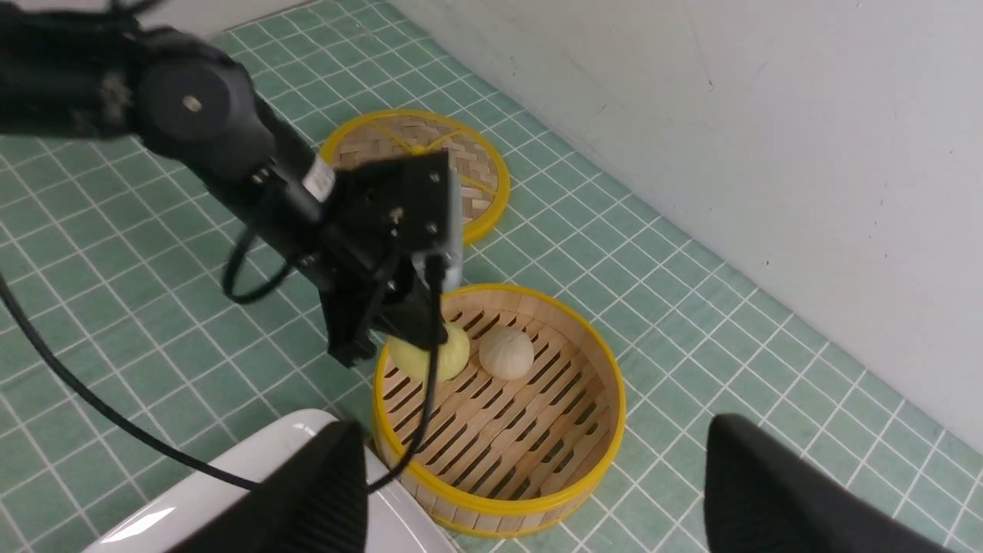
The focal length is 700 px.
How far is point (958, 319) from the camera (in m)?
0.674
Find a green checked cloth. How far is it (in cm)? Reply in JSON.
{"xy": [116, 306], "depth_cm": 66.6}
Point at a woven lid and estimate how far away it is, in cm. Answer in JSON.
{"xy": [483, 168], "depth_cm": 83.8}
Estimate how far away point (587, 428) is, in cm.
64.0
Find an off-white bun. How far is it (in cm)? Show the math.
Position in the image: (506, 354)
Edge pixels: (478, 352), (533, 355)
Apparent size = √((533 − 478)² + (355 − 352)²) = 55 px
Physical size ≈ 5.1 cm
Distance = focal length × physical size / apparent size = 700 × 5.1 / 55 = 64.9 cm
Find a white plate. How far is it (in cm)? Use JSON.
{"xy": [180, 517], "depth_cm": 55.0}
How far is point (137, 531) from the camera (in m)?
0.528
